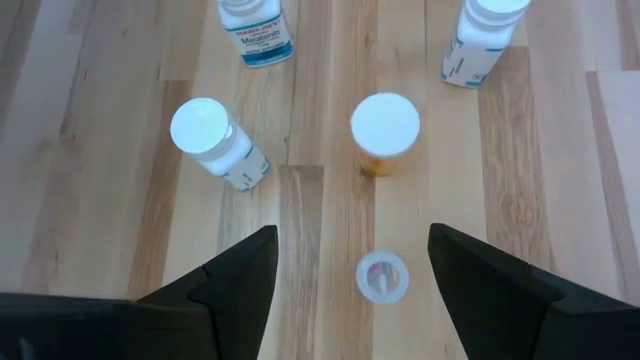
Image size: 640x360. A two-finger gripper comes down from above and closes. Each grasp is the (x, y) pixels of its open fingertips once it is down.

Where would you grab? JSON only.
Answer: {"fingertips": [[338, 133], [426, 148]]}

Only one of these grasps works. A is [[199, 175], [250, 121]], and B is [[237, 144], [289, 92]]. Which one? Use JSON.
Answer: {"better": "A", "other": "finger_hits_object"}

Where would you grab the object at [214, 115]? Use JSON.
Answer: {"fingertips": [[191, 175], [249, 113]]}

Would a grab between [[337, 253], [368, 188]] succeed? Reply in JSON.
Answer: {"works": false, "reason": "misses"}

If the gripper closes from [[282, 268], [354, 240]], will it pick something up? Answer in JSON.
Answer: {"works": false, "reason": "misses"}

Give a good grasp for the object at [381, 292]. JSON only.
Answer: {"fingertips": [[362, 310], [397, 242]]}

